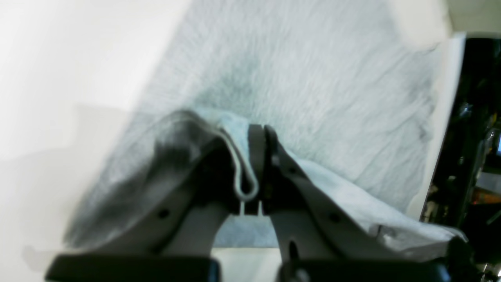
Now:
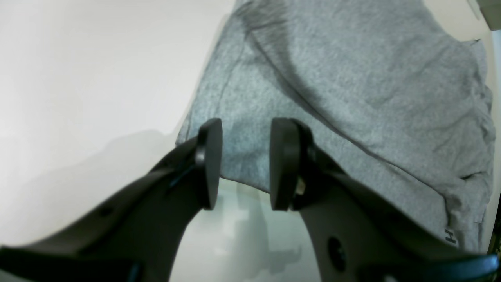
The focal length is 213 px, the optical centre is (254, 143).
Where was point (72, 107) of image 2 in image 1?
out of view
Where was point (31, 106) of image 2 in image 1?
out of view
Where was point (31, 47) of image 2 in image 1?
out of view
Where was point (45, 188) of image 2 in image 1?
out of view
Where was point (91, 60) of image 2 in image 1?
out of view
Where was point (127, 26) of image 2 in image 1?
out of view
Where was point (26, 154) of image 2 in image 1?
out of view
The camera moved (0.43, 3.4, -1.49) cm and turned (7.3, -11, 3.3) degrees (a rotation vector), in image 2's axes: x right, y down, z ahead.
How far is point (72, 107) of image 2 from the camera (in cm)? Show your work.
Same point in image 1: out of view, so can't triangulate
Depth ≈ 13.2 cm
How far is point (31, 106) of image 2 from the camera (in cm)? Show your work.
Same point in image 1: out of view, so can't triangulate
Depth ≈ 12.3 cm
